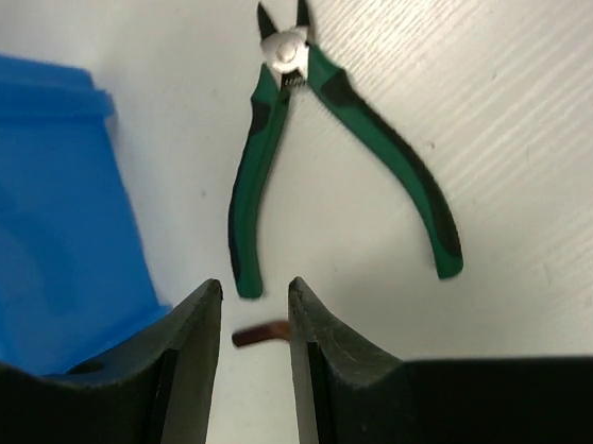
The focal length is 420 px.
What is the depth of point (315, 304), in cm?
11.4
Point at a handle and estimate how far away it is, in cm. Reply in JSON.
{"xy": [326, 80], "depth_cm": 19.0}
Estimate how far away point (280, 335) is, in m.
0.241
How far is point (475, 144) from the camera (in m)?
0.186
